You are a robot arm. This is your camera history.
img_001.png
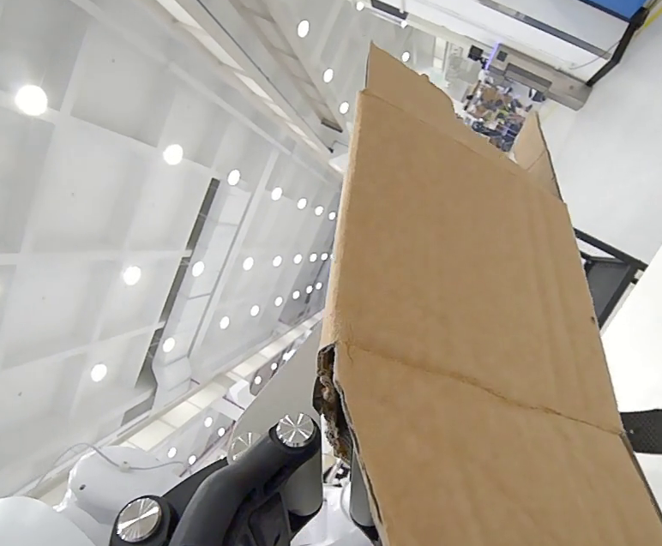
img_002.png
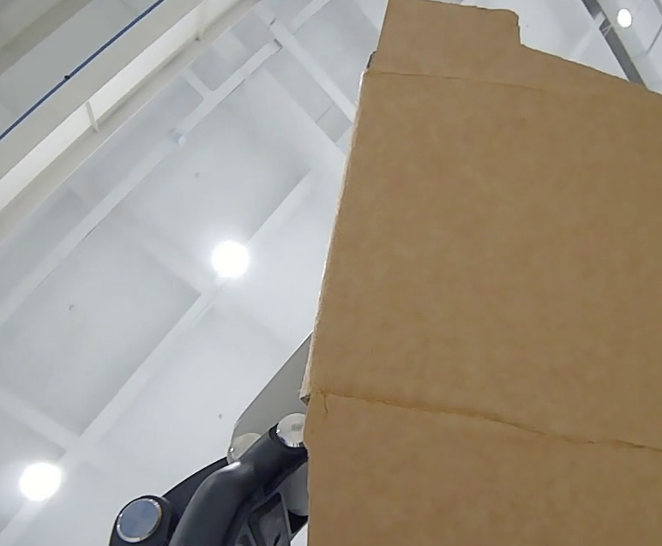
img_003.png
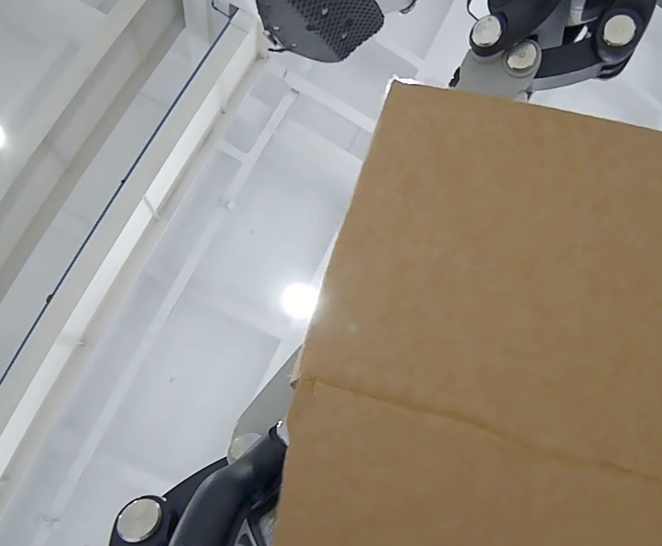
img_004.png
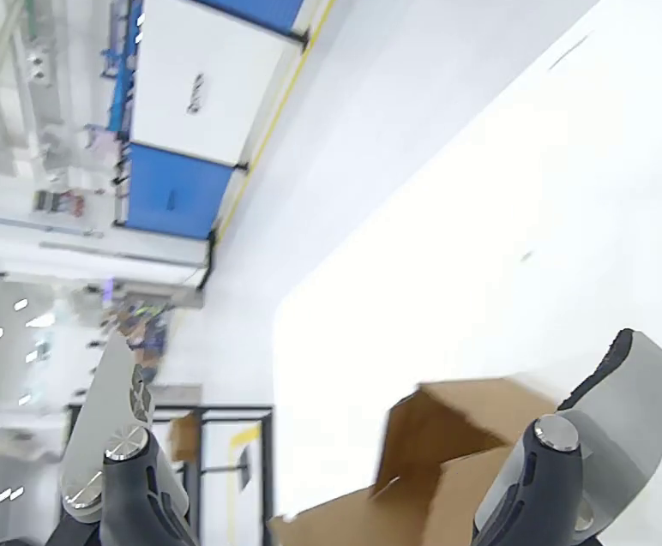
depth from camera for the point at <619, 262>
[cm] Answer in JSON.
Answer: {"result_cm": 24}
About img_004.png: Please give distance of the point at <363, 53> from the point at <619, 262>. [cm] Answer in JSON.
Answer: {"result_cm": 218}
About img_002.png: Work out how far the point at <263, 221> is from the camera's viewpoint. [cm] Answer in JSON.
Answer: {"result_cm": 382}
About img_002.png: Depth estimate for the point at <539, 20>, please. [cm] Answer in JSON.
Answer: {"result_cm": 474}
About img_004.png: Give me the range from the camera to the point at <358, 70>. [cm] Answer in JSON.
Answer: {"result_cm": 216}
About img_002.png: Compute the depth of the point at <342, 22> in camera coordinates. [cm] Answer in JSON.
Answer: {"result_cm": 404}
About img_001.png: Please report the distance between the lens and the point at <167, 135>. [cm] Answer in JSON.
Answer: {"result_cm": 437}
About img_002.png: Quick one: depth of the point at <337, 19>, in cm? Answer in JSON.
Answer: {"result_cm": 403}
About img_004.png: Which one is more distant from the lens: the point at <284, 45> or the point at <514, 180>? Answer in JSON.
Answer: {"result": "point at <284, 45>"}
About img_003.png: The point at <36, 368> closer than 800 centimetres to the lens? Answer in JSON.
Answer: {"result": true}
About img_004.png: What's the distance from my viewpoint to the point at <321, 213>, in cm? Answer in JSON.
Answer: {"result_cm": 238}
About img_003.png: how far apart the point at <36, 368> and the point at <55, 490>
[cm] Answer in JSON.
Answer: {"result_cm": 134}
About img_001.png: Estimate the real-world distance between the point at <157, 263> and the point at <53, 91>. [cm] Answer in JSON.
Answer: {"result_cm": 194}
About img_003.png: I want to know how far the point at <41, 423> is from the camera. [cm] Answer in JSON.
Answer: {"result_cm": 355}
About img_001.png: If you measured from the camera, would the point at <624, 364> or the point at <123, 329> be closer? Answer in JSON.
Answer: {"result": "point at <624, 364>"}
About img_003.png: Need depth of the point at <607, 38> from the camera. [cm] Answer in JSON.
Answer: {"result_cm": 11}
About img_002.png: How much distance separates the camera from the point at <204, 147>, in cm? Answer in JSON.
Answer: {"result_cm": 373}
